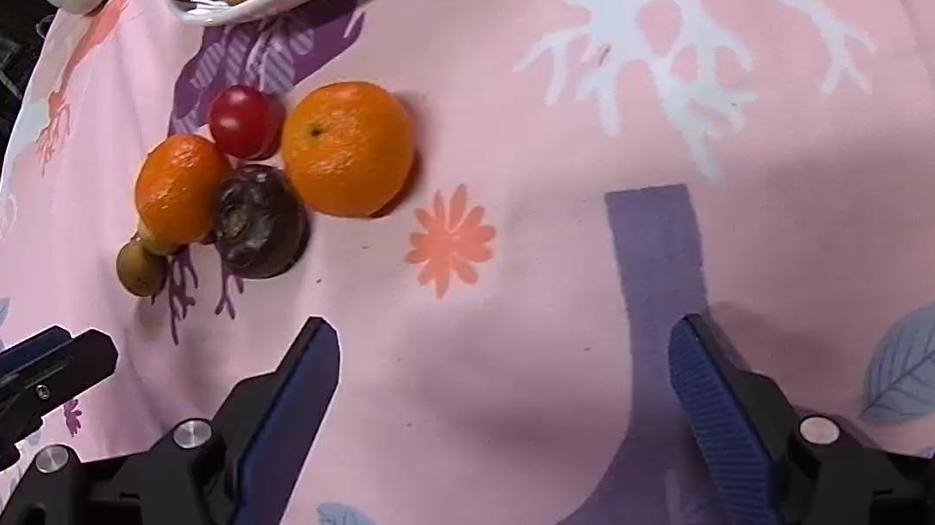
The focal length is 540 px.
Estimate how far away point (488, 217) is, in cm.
16.2
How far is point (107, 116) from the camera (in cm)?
30.3
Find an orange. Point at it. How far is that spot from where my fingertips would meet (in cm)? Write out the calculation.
Where the fingertips would meet: pixel (513, 333), depth: about 12.9 cm
Orange: pixel (347, 140), depth: about 15.6 cm
Forward = object depth - fingertip depth = 15.6 - 12.9 = 2.7 cm
Right of the fingertips: about -5.0 cm
Down from the fingertips: about -5.0 cm
Total distance = sqrt(forward^2 + right^2 + down^2) = sqrt(2.7^2 + (-5.0)^2 + (-5.0)^2) = 7.6 cm
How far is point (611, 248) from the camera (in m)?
0.145
